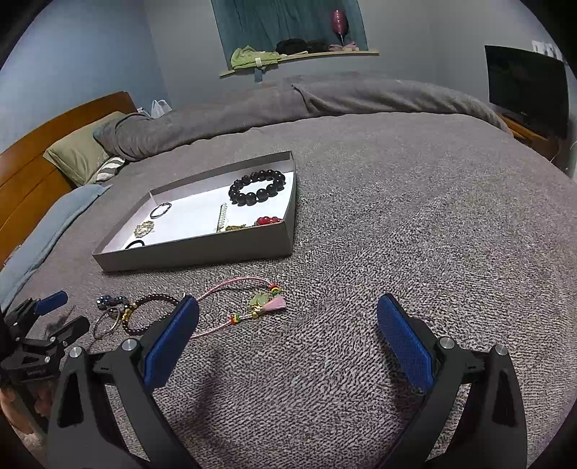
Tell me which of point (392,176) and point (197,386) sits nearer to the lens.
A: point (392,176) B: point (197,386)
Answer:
B
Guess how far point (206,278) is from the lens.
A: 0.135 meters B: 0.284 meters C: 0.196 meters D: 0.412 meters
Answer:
C
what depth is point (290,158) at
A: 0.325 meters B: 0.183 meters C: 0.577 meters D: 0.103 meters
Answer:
A
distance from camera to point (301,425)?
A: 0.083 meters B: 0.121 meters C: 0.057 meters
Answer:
A
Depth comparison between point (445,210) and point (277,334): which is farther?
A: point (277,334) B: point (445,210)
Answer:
B
